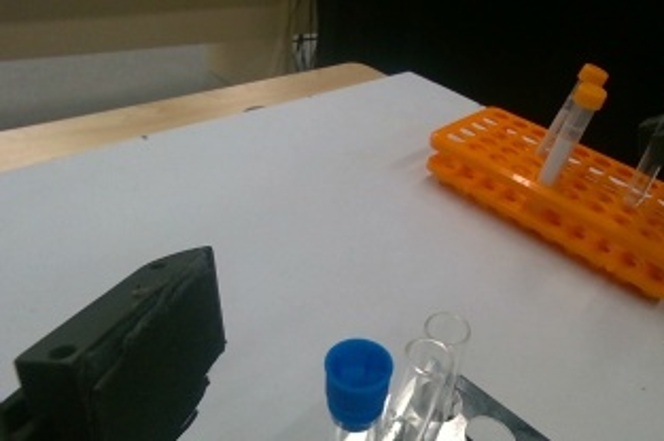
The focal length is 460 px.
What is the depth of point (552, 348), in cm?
30.6
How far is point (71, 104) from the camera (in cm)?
172.0
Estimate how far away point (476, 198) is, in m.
0.425
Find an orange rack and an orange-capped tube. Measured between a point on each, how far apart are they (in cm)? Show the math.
Orange rack: at (635, 242), depth ≈ 34.0 cm
Orange-capped tube: at (590, 96), depth ≈ 32.3 cm
Offset in the image plane ≈ 11.0 cm
Depth offset = 34.0 − 32.3 = 1.7 cm
Straight-line distance = √(offset in the image plane² + depth offset²) = √(11.0² + 1.7²) = 11.1 cm
